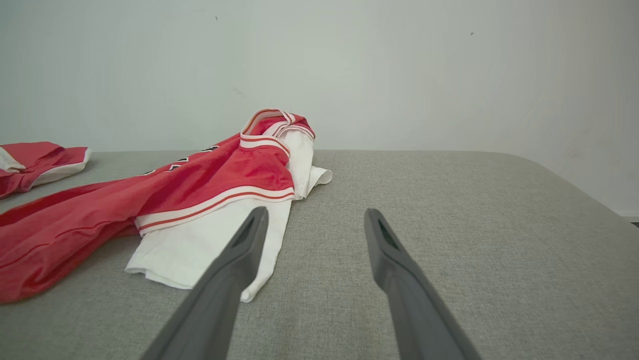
Identify whichever of the point at x=130, y=173 and the point at x=481, y=223 lies farther from the camera. Answer in a sentence.
The point at x=130, y=173 is deeper.

Camera-wise, the point at x=513, y=297 or the point at x=265, y=44, which is closer? Answer in a sentence.
The point at x=513, y=297 is in front.

distance from camera to the point at x=230, y=127? Tell me briefly.
Around 0.65 meters.

Q: distance between the point at x=481, y=223 and the point at x=513, y=297? Answer in a sentence.
It comes to 0.08 meters.

